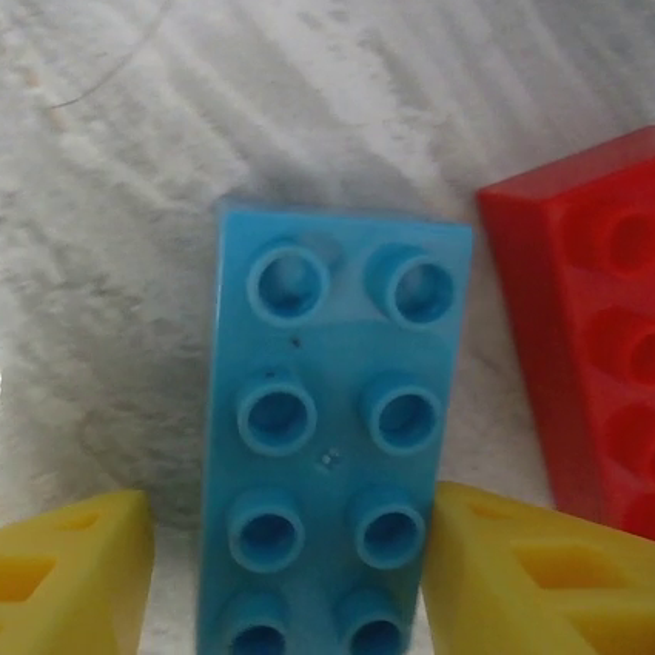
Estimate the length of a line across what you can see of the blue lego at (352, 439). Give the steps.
Real size ≈ 3.1 cm
Edges: (207, 429), (439, 446)
Apparent size = √((439 − 207)² + (446 − 429)²) = 233 px
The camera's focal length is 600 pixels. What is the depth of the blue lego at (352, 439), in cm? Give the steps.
Distance from the camera = focal length × real size ÷ apparent size = 600 × 3.1 ÷ 233 = 8.0 cm
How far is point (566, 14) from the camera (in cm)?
9.0
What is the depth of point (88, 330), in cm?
8.9
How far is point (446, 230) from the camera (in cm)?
7.5
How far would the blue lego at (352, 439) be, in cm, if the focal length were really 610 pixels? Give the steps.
Distance from the camera = focal length × real size ÷ apparent size = 610 × 3.1 ÷ 233 = 8.1 cm
